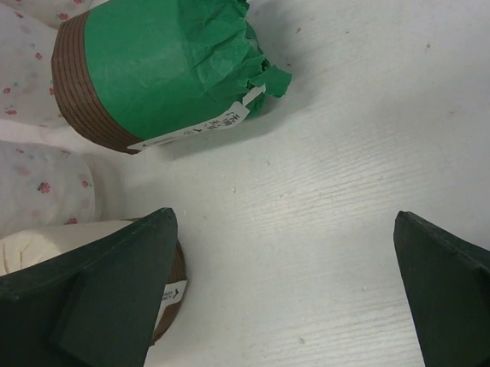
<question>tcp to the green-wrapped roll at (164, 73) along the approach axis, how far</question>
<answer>12.1 centimeters</answer>
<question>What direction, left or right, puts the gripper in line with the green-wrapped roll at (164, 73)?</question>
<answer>left</answer>
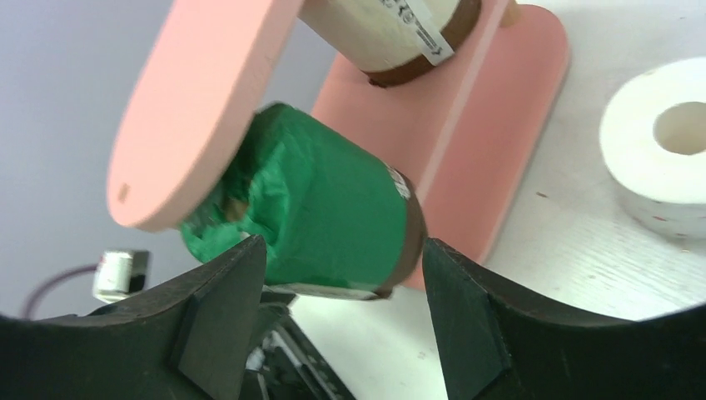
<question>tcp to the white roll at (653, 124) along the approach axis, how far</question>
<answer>12.8 centimeters</answer>
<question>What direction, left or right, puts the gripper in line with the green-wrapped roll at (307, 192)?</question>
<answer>left</answer>
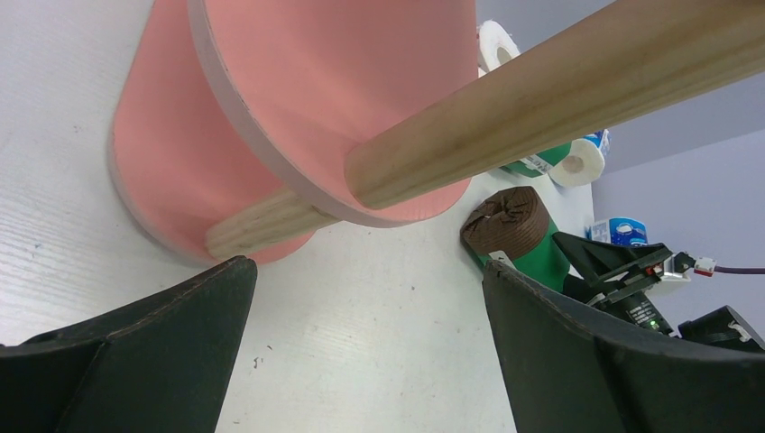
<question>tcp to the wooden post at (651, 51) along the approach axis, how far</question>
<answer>0.5 centimeters</answer>
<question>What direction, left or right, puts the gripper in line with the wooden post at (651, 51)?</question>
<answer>right</answer>
